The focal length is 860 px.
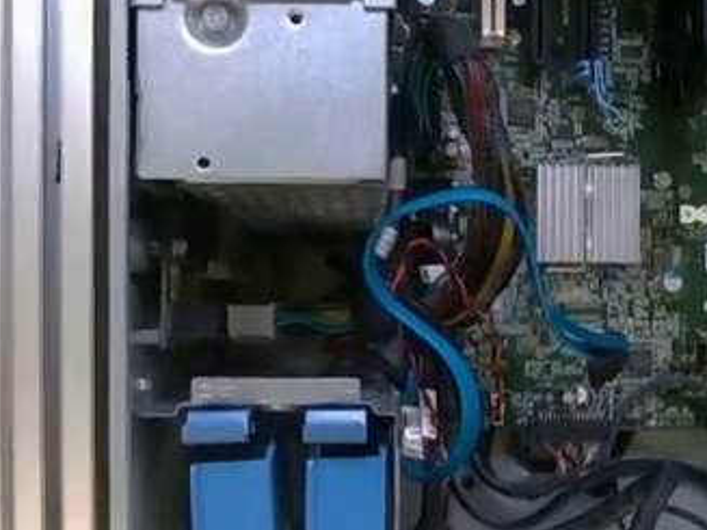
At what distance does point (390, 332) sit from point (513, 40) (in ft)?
0.467

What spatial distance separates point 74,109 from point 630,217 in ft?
0.797

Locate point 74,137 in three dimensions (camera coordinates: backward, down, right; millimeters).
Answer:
(-383, -54, -120)

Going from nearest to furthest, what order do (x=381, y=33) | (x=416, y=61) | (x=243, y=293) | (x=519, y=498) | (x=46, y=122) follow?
(x=381, y=33), (x=243, y=293), (x=416, y=61), (x=519, y=498), (x=46, y=122)

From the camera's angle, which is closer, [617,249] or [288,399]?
[288,399]

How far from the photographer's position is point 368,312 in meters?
0.307

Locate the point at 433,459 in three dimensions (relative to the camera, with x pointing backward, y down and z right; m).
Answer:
(-0.301, 0.070, 0.029)

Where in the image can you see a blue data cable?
[444,353]

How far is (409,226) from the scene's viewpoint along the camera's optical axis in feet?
1.084

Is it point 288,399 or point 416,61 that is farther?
point 416,61

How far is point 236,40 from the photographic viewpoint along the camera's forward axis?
22.3 centimetres

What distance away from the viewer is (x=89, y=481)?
372 mm

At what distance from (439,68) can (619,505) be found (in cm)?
19.6

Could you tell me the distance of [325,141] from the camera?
0.221 m

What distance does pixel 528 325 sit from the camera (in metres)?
0.361

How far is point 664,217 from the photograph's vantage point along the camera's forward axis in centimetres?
36.3

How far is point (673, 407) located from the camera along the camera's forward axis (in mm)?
360

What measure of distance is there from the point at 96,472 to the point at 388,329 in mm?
154
